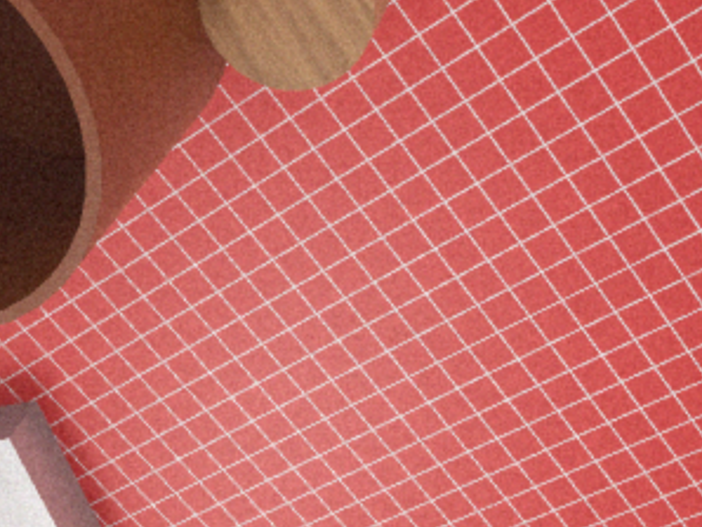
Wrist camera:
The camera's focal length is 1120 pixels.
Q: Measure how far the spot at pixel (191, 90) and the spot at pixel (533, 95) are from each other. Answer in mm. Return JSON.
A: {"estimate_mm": 85}
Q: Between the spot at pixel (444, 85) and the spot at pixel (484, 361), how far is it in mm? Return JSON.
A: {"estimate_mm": 84}
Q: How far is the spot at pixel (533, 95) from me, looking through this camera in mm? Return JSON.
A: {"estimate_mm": 277}
